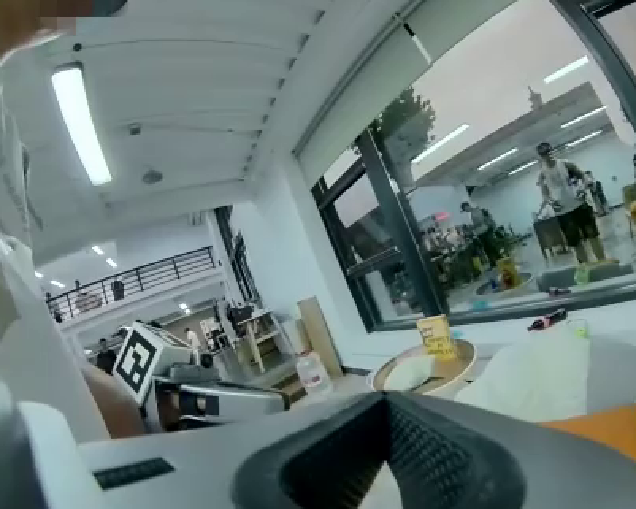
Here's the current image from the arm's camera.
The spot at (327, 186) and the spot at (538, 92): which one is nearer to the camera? The spot at (538, 92)
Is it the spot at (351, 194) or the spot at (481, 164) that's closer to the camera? The spot at (481, 164)
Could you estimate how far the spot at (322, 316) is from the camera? 2.53m
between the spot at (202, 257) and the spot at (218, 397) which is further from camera The spot at (202, 257)
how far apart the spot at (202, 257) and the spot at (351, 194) 5.60m
